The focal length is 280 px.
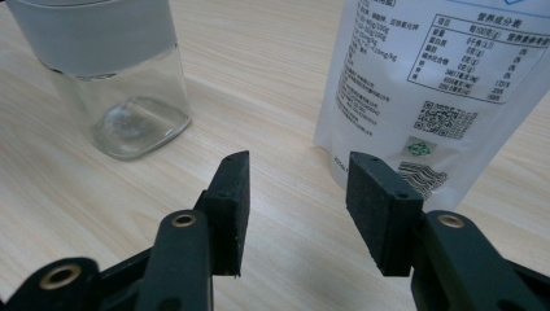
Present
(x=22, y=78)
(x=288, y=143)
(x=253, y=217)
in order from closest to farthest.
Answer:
(x=253, y=217)
(x=288, y=143)
(x=22, y=78)

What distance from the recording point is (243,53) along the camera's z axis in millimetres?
328

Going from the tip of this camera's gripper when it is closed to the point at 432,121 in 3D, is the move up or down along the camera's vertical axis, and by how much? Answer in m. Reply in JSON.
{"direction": "up", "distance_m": 0.022}

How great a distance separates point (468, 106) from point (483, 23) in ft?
0.106

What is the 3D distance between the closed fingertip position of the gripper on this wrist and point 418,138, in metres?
0.065

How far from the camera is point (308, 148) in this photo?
218 millimetres

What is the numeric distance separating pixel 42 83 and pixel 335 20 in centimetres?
37.5

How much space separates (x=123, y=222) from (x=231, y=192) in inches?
4.85

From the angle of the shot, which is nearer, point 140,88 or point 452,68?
point 452,68

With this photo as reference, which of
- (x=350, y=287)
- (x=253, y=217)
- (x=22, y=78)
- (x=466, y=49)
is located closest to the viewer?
(x=466, y=49)

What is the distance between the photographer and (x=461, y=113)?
119 millimetres

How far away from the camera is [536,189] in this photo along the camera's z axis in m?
0.200

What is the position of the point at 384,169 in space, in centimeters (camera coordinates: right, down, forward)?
(3.4, 0.4, 8.8)

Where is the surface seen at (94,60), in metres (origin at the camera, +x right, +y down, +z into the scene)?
(-0.095, -0.050, 0.147)

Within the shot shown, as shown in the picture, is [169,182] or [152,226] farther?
[169,182]

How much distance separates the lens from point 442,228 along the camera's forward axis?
0.064 metres

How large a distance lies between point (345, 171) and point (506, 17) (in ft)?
0.356

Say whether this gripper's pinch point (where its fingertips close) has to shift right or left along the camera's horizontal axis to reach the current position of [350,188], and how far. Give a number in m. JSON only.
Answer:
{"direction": "right", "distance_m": 0.019}

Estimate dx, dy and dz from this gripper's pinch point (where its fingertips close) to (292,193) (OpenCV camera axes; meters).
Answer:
(0.003, 0.019, 0.075)

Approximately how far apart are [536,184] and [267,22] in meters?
0.351

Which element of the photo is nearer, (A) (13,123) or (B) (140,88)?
(B) (140,88)

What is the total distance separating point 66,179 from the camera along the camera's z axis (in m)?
0.185

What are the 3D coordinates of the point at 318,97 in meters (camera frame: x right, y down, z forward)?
(0.042, -0.055, 0.269)

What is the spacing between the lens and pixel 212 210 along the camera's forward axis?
7.2 centimetres

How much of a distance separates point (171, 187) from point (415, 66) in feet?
0.509

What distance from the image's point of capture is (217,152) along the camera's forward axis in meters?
0.210

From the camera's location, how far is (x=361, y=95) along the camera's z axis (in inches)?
5.65
